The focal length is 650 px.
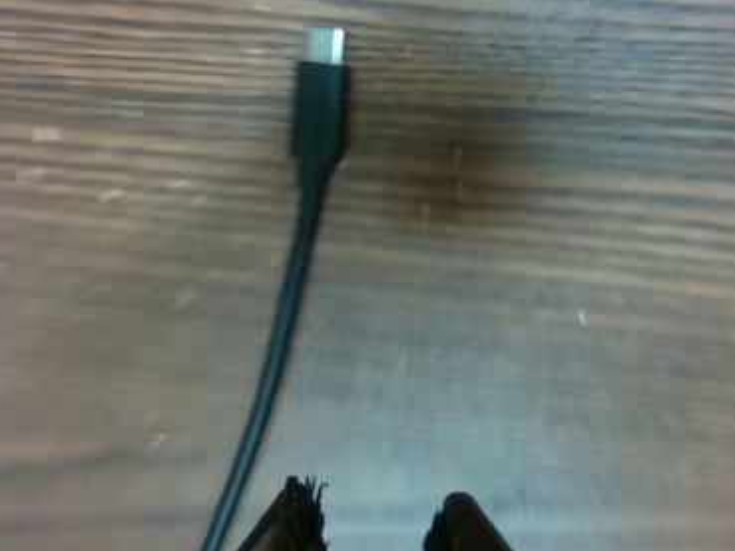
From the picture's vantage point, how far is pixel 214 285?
15.5 centimetres

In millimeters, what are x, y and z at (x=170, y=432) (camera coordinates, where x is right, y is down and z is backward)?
(-50, 40, -167)

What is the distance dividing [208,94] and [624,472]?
0.130m

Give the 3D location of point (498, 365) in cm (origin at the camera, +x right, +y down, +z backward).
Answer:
(3.1, 2.1, -14.9)

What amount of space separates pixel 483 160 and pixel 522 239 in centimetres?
1.9

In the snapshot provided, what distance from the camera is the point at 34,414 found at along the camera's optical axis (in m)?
0.172

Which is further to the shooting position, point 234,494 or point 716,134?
point 234,494

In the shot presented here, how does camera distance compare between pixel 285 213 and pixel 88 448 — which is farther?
pixel 88 448

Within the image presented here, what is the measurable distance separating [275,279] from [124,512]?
0.266 feet

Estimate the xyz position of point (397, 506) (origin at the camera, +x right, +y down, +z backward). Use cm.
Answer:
(0.8, 5.9, -16.2)

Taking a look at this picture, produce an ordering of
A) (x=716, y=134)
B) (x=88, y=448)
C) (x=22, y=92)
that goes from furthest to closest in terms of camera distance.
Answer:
(x=88, y=448) → (x=22, y=92) → (x=716, y=134)

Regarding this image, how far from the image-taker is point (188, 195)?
0.150 metres

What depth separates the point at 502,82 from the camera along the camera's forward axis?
0.133 meters

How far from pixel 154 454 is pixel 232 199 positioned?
0.072m

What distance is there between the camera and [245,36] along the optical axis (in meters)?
0.139

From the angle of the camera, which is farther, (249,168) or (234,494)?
(234,494)

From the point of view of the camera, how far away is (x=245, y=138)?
0.145 metres

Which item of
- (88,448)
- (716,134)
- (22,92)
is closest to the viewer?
(716,134)

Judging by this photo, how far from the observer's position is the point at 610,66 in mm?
129

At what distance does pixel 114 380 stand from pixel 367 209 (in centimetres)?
7.9

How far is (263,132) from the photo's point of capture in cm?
14.3

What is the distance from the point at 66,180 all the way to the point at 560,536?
14.7 cm

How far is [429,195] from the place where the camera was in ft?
0.465
